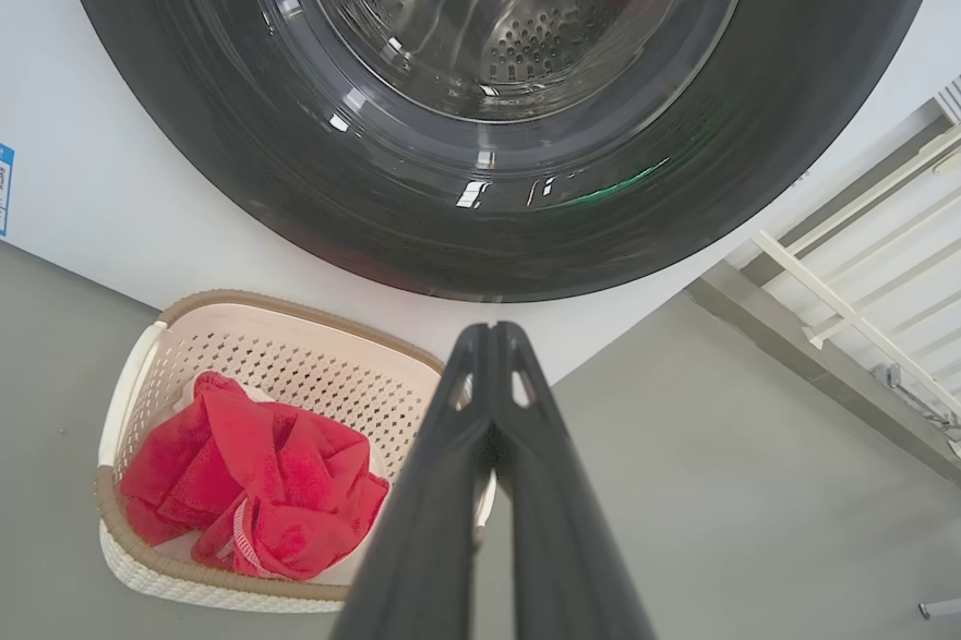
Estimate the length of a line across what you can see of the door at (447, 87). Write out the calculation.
Actual size ~ 46.9 cm
Edge pixels: (130, 87), (874, 87)
Size in pixels = 874 - 130 = 744 px
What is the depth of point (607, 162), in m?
0.41
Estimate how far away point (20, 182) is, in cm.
41.3
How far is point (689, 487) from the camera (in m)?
1.02
